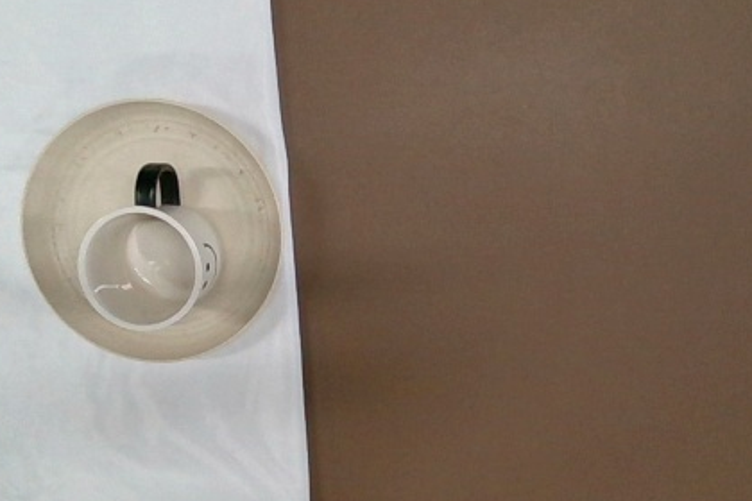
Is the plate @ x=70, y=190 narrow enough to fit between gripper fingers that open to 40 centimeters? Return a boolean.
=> true
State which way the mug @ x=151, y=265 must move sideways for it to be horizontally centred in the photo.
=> right
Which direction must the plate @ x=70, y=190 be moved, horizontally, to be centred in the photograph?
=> right
